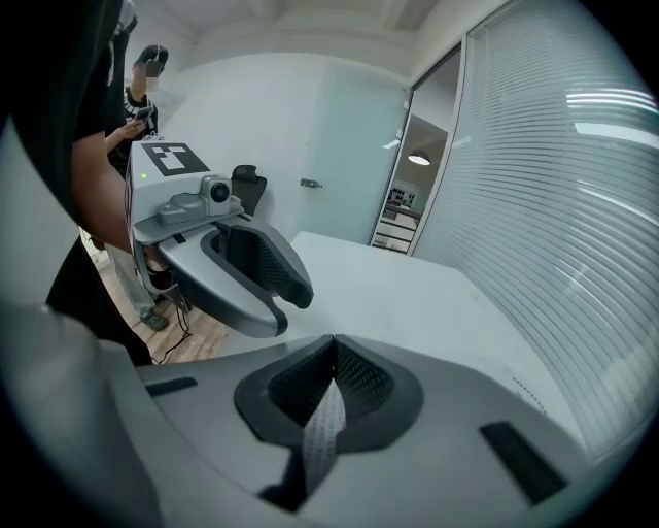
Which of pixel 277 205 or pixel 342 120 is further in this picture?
pixel 277 205

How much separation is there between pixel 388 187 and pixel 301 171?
0.880 meters

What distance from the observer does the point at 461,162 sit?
517mm

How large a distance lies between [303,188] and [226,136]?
40.41 inches

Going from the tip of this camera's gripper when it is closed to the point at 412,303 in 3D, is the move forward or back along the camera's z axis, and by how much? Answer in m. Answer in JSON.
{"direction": "forward", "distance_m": 0.177}

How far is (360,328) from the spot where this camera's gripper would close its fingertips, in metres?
0.118

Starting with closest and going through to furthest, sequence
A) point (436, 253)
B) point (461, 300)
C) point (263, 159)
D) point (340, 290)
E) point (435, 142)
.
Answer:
point (340, 290) < point (461, 300) < point (436, 253) < point (263, 159) < point (435, 142)

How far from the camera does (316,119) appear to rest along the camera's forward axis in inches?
45.20

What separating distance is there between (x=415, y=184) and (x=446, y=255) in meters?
1.955

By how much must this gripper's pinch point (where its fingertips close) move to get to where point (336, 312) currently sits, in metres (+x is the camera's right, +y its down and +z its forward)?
(0.012, 0.026, 0.116)

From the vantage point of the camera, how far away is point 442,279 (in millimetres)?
413

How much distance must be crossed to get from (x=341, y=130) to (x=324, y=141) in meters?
0.188

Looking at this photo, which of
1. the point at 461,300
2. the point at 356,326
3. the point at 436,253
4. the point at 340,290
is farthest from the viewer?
the point at 436,253

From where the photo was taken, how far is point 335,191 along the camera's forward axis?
4.826 feet

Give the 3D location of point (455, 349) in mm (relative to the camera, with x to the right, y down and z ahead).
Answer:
(199, 145, 194)

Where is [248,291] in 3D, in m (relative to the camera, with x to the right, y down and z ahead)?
(-0.046, 0.017, 0.078)

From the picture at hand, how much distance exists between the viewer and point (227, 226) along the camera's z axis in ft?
0.363

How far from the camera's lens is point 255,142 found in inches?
48.53

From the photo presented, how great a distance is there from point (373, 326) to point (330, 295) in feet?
0.277

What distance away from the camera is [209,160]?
1272 mm

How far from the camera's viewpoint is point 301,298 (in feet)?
0.362

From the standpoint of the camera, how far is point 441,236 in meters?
0.642

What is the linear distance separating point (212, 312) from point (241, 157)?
183.8cm

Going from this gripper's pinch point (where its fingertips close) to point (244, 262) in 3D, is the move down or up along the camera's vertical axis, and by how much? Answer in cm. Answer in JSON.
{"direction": "up", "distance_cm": 5.0}

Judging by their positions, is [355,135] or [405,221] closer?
[355,135]

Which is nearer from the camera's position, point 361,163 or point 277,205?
point 361,163

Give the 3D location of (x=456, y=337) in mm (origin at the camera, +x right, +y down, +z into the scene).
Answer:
(219, 138, 216)
